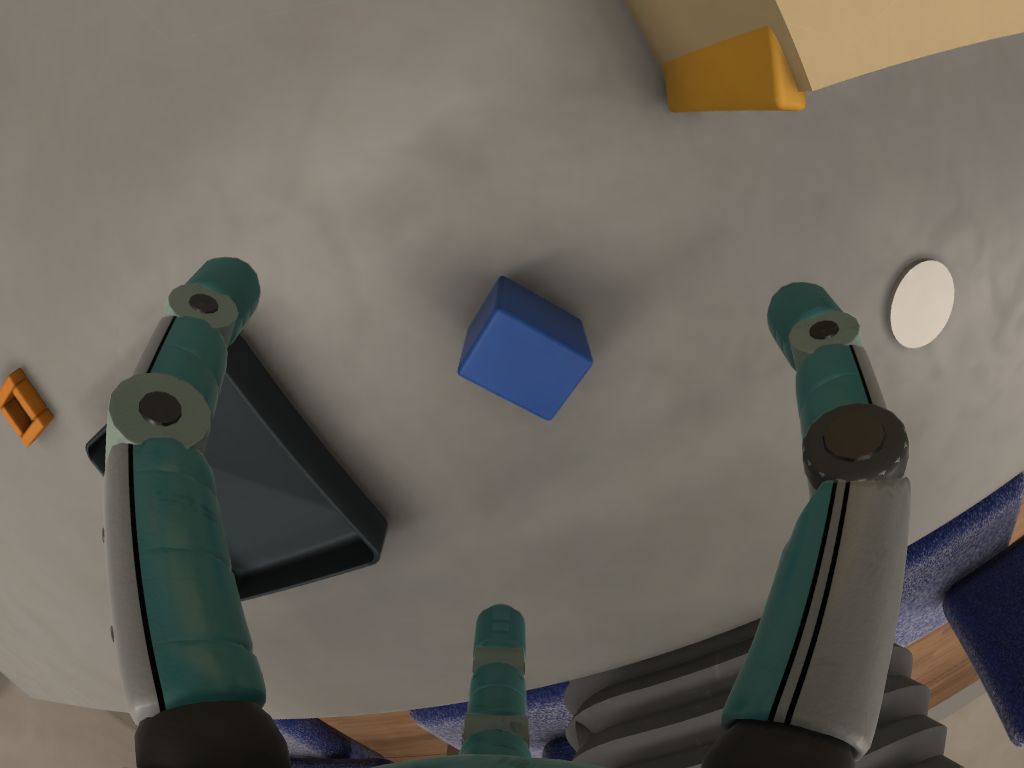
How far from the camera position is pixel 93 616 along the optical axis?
0.37 meters

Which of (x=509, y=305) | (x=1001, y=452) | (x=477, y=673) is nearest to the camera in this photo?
(x=477, y=673)

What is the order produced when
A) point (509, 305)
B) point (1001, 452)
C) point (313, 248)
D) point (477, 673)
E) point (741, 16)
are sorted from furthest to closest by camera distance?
point (1001, 452), point (313, 248), point (509, 305), point (477, 673), point (741, 16)

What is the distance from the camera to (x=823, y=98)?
0.16 meters

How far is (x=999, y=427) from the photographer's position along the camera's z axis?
0.23m

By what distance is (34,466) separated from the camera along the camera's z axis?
268 millimetres

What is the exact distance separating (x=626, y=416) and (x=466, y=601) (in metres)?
0.16

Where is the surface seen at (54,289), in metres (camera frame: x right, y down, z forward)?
(-0.260, -0.054, 0.200)

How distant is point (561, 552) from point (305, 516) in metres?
0.15

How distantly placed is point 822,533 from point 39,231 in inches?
13.55

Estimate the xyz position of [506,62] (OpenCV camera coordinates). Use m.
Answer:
(-0.002, -0.118, 0.160)

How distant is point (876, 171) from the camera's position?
0.17 m

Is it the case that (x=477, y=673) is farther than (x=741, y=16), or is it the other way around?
(x=477, y=673)

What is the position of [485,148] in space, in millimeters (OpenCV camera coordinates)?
(-10, -89, 176)

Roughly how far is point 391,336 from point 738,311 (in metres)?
0.15

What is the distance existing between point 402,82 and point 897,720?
1.503 ft

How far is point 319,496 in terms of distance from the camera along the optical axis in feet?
0.84

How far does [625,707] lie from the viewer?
330mm

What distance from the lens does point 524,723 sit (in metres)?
0.12

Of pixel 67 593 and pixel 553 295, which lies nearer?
pixel 553 295

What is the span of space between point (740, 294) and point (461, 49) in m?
0.15

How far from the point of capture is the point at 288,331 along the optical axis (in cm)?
21.4
